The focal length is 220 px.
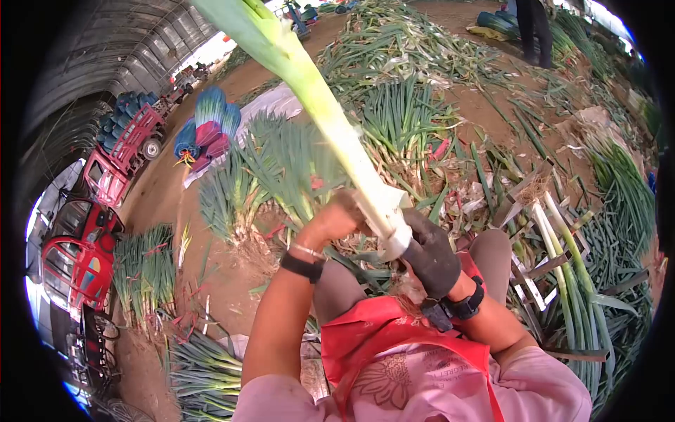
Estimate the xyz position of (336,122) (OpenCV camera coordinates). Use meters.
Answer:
(-0.008, -0.082, 0.208)

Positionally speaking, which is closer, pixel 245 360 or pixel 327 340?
pixel 245 360

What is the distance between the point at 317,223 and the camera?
1.014 ft

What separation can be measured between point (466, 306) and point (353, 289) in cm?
29.6

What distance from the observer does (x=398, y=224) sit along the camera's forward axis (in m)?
0.26

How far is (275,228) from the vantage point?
99.9 centimetres

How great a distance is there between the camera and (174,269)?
51.79 inches

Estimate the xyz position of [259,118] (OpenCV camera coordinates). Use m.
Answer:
(-0.639, -0.645, 1.465)

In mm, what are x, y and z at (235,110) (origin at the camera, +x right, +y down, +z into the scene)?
(-1261, -1088, 2120)

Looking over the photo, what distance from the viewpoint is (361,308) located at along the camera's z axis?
40.0 cm

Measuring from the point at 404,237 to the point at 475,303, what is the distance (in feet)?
0.50

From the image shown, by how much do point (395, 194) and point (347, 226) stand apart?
3.98 inches

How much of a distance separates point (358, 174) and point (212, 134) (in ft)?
6.47

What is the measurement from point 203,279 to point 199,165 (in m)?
1.24

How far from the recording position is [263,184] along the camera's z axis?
1048 mm

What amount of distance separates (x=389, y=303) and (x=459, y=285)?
6.78 inches

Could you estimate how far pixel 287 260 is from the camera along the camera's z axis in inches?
11.85

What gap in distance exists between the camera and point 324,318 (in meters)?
0.46

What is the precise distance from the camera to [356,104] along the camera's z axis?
1.49 meters

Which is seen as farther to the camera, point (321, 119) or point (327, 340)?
point (327, 340)
